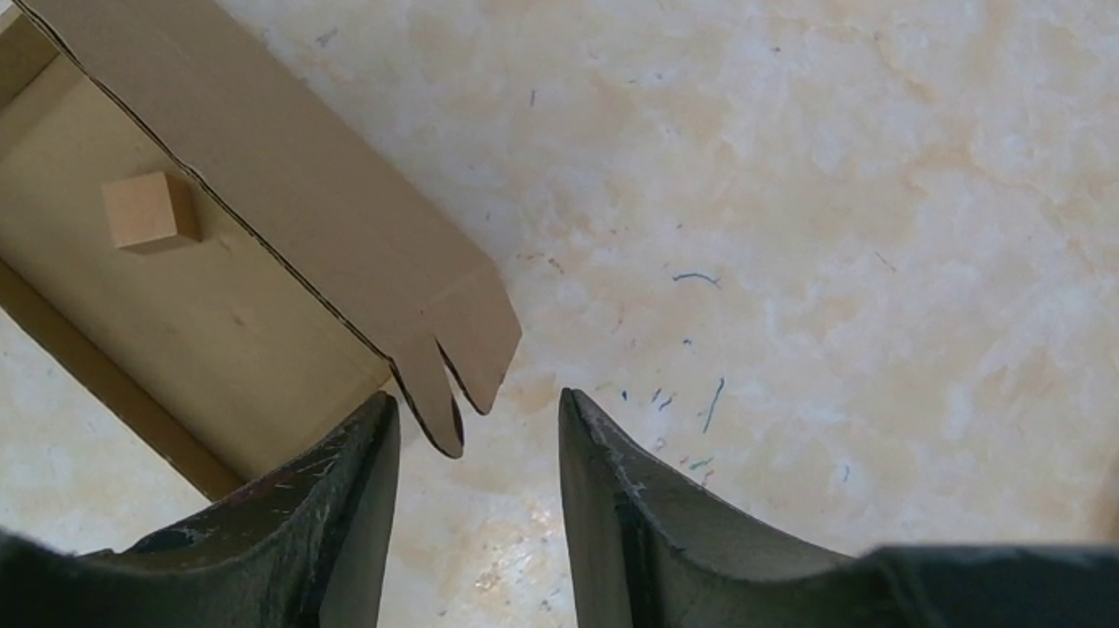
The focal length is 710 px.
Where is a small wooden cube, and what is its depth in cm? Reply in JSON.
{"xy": [150, 203], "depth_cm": 26.3}
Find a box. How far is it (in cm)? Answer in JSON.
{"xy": [231, 333], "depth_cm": 28.8}
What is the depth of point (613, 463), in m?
0.103
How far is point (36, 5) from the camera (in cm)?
11.1
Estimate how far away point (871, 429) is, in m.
0.304
